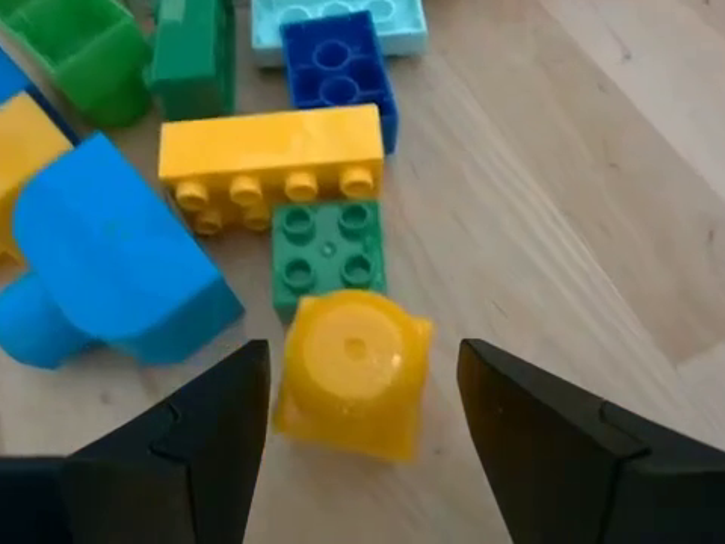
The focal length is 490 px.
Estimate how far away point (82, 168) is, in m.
0.141
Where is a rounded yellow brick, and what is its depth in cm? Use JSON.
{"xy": [351, 370], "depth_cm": 9.3}
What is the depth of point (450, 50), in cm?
18.7
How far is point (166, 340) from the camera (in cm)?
13.2
